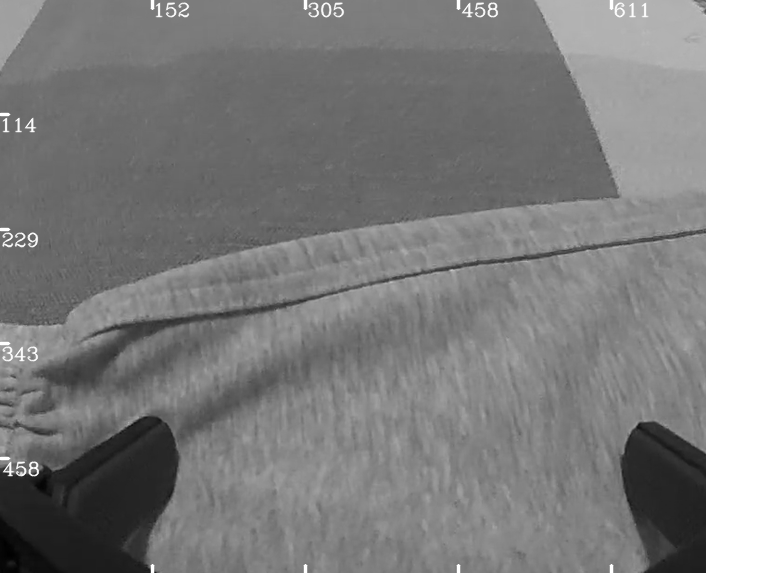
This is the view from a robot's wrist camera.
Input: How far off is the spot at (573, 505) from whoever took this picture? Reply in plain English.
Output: I'd estimate 137 millimeters.
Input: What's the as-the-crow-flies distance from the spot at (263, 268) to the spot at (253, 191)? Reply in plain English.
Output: About 40 millimeters apart.
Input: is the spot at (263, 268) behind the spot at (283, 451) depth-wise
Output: Yes
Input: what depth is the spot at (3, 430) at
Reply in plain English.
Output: Close to 137 millimeters.
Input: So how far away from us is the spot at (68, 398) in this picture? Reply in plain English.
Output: 148 millimeters from the camera.
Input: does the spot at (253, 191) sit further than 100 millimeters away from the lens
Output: Yes
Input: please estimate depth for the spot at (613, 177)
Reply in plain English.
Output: Approximately 206 millimeters.
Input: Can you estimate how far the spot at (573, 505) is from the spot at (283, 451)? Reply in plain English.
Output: My estimate is 63 millimeters.
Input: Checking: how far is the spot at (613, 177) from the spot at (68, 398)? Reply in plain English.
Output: Roughly 170 millimeters.
